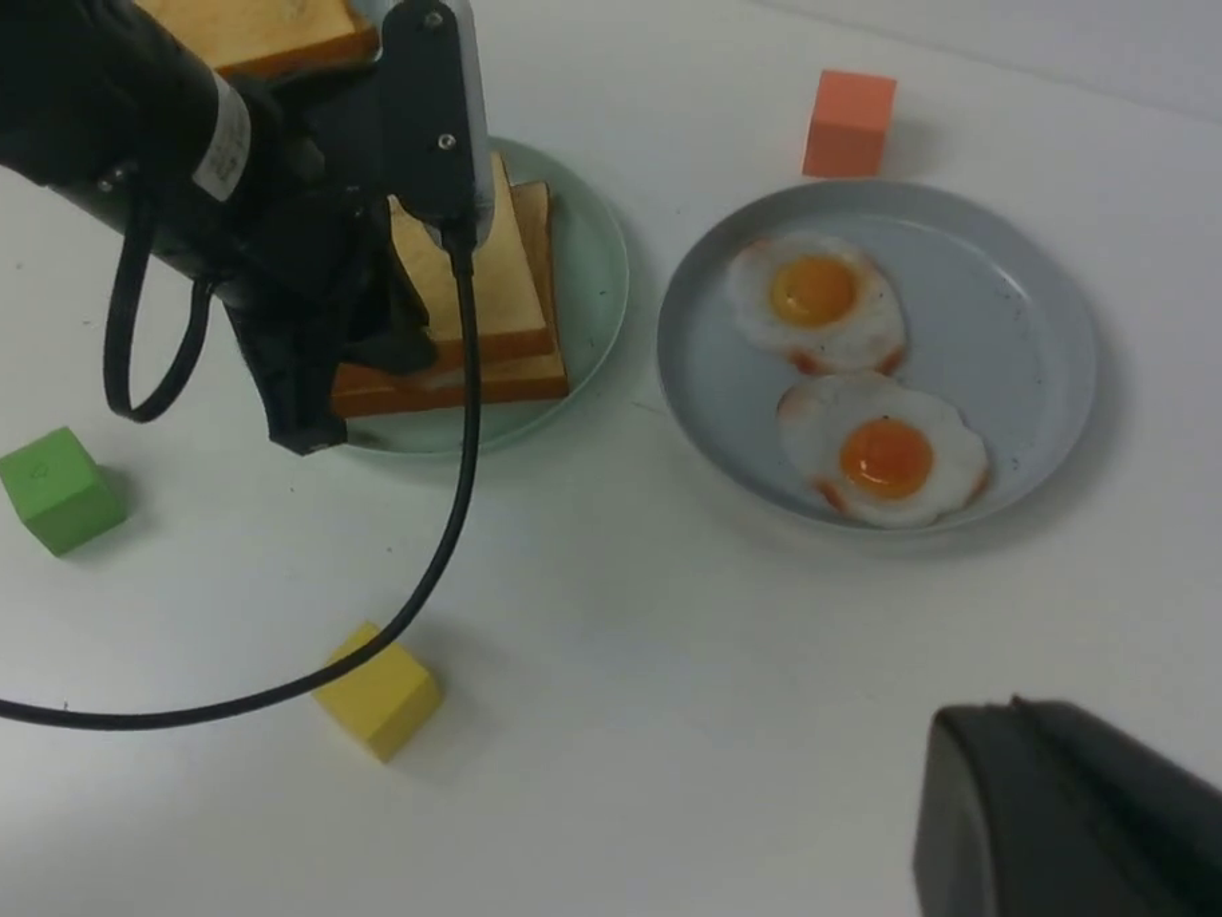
To make the green cube located at (x=55, y=490)'s bounding box enclose the yellow cube located at (x=376, y=698) as well, do you extend it on the left or right side? Right.
Picture a shutter sliding up over the image from the bottom. Which gets covered first: the green cube located at (x=55, y=490) or the yellow cube located at (x=376, y=698)? The yellow cube.
If the yellow cube located at (x=376, y=698) were knocked directly away from the green cube located at (x=55, y=490), would it slide toward the left or right edge of the picture? Right.
